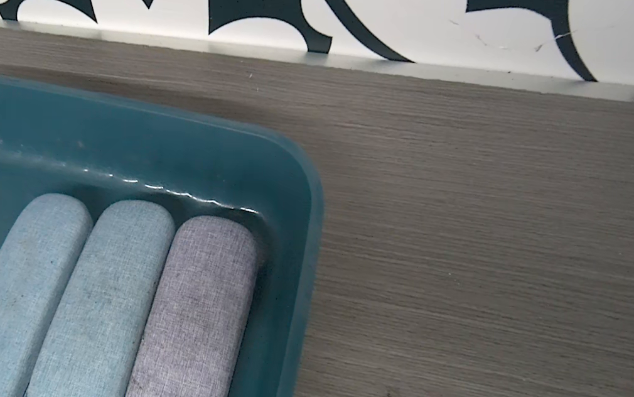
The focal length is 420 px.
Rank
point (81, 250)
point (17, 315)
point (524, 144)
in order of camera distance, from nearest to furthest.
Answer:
point (17, 315)
point (81, 250)
point (524, 144)

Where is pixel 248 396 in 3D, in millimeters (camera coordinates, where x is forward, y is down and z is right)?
(258, 118, -42)

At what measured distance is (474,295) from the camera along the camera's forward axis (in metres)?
0.34

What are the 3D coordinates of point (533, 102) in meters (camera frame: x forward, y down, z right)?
(0.435, -0.069, 0.166)

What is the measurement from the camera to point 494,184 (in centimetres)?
38.9

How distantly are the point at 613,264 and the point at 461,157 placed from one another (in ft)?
0.39

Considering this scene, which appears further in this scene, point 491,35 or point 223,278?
point 491,35

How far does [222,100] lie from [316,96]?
0.273 feet

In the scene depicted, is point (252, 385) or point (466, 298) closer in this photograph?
point (252, 385)

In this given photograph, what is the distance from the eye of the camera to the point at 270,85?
16.12 inches

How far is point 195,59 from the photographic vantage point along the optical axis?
41.3 cm

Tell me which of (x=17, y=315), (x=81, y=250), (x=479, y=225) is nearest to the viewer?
(x=17, y=315)

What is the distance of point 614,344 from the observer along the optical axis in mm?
338

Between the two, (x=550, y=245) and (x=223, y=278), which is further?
(x=550, y=245)

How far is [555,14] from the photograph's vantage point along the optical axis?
426 millimetres

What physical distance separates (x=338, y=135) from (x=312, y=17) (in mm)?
109

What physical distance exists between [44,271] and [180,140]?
0.13 metres

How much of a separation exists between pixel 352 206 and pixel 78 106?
0.722 ft

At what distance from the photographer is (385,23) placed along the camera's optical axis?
1.404ft

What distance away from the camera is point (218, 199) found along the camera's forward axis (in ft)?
1.06

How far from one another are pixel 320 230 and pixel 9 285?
20.4cm

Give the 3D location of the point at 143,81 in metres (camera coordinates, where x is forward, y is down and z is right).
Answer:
(0.391, -0.106, -0.165)

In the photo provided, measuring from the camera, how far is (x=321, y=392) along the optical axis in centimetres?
28.3
